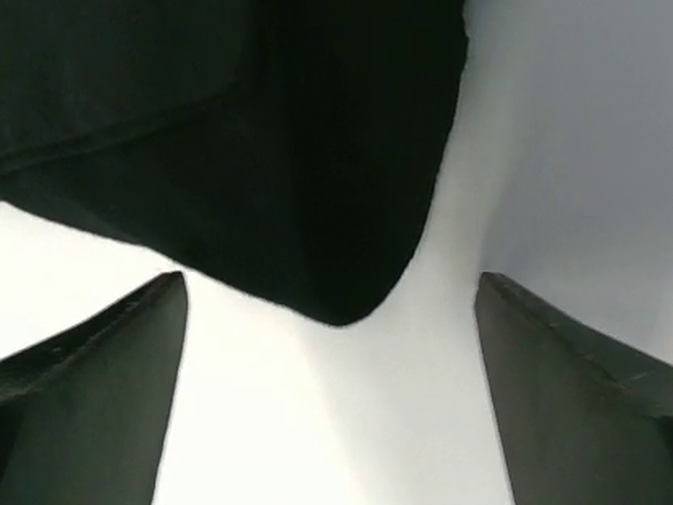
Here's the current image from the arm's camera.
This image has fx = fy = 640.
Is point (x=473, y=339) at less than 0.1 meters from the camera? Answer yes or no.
No
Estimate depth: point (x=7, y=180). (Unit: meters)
The distance from the camera to point (x=7, y=180) is 0.197 meters.
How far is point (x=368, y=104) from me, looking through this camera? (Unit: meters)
Point (x=368, y=104) lies at roughly 0.141 meters from the camera.
